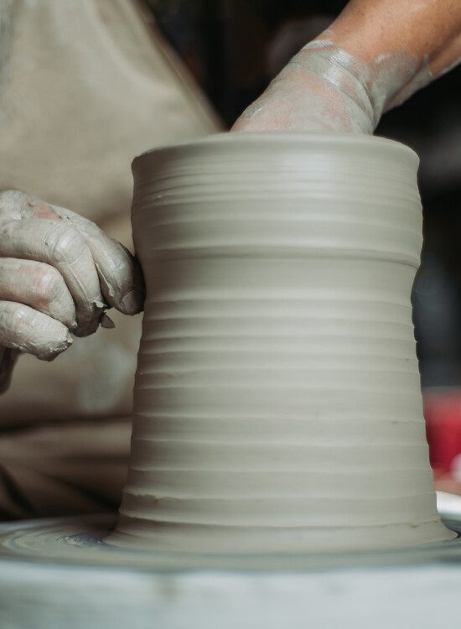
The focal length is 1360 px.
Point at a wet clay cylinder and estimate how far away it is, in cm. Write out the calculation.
Position in the image: (277, 350)
Edges: (277, 136), (277, 552)
Apparent size = 552 - 136 = 416 px
Physical size ≈ 22.5 cm
Depth = focal length * physical size / apparent size = 1360 * 22.5 / 416 = 73.6 cm
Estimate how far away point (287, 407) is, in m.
0.72
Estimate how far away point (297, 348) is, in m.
0.73
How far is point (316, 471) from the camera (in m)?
0.72
